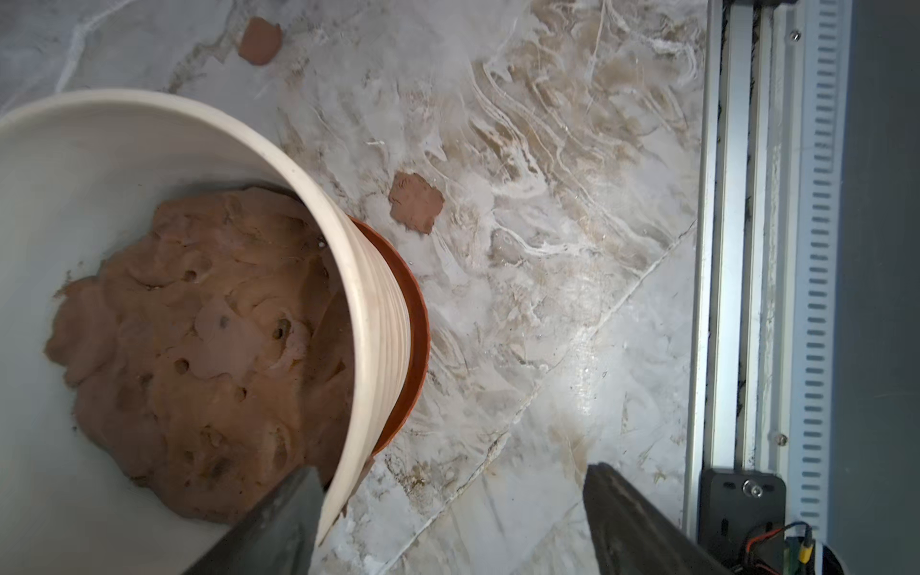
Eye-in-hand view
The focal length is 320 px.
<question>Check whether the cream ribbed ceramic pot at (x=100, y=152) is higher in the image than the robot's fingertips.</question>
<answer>yes</answer>
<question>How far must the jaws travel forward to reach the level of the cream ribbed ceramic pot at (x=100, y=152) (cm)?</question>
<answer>9.8 cm</answer>
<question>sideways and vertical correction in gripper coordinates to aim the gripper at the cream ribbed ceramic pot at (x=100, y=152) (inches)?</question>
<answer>left: 6.4 in / up: 3.1 in</answer>
